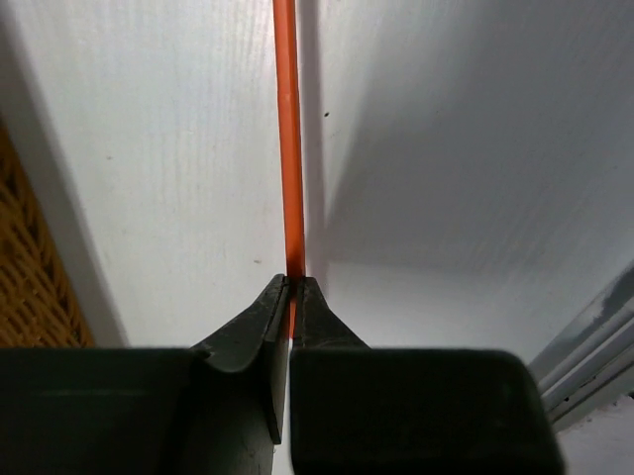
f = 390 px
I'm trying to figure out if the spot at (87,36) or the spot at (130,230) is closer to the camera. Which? the spot at (87,36)
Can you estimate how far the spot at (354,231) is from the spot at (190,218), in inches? about 3 in
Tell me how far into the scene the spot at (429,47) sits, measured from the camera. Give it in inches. about 4 in
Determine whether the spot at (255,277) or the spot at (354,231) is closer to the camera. the spot at (354,231)
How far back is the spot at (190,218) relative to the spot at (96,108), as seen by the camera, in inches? about 1 in
